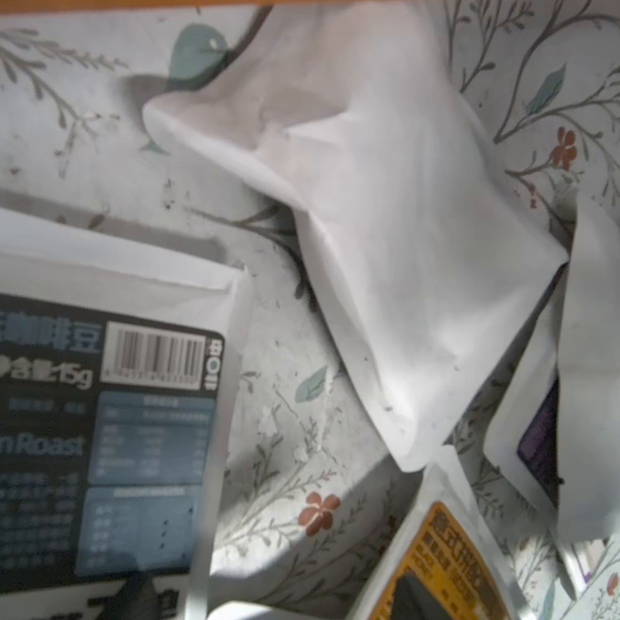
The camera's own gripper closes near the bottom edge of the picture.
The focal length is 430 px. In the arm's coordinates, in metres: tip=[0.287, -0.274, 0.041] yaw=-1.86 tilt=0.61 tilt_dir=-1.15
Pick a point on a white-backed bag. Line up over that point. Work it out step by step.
White-backed bag: pixel (337, 119)
Where the gripper would land: (226, 540)
Offset right in the image ≈ 0.020 m
Offset up in the image ≈ 0.101 m
Image right, in the arm's axes = (cos(yaw), sin(yaw)) = (cos(-1.86), sin(-1.86)) = (-0.285, -0.958)
Image up, in the arm's axes = (-sin(yaw), cos(yaw)) = (0.958, -0.285)
Move = offset right × image right + offset up × image up = 0.020 × (-0.285, -0.958) + 0.101 × (0.958, -0.285) = (0.091, -0.048) m
Target = tip + move = (0.287, -0.274) + (0.091, -0.048) = (0.378, -0.322) m
Length of the move = √(0.091² + (-0.048)²) = 0.103 m
Lined up before moving (within 0.02 m)? 0.103 ≥ 0.02, so no
